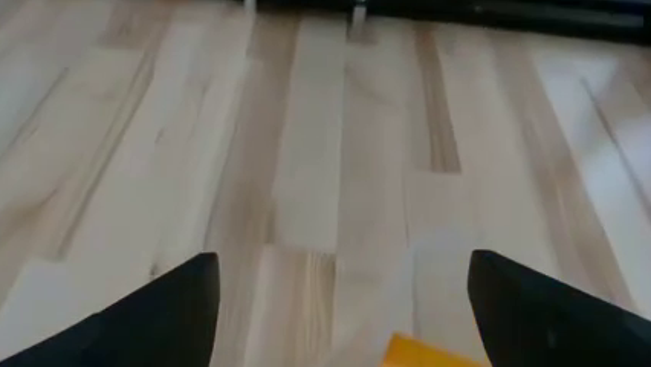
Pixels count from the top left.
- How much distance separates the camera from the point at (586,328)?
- 7.0 centimetres
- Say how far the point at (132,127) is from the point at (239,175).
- 9.5 centimetres
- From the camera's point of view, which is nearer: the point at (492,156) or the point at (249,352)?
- The point at (249,352)
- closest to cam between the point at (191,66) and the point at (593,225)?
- The point at (593,225)
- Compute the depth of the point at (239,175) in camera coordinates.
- 34.1 centimetres
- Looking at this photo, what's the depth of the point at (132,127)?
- 36.4 centimetres
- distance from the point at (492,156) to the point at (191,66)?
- 26.0 centimetres
